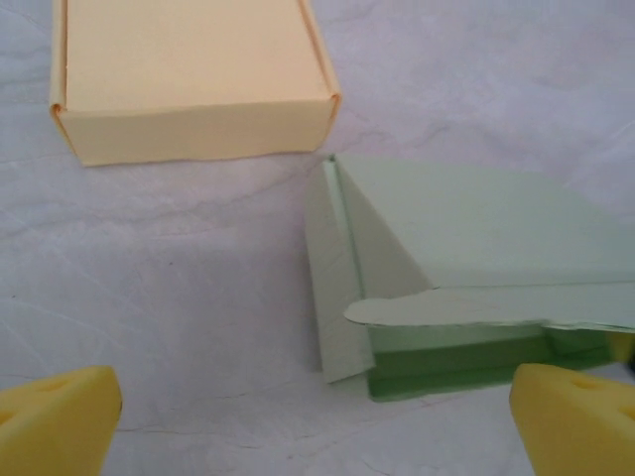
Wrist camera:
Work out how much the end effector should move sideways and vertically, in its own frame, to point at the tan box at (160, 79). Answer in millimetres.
82 millimetres to the left and 58 millimetres up.
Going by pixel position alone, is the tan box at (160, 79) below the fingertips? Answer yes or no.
No.
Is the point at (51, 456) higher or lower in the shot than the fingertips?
Lower.
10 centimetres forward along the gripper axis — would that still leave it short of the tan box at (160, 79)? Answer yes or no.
Yes.
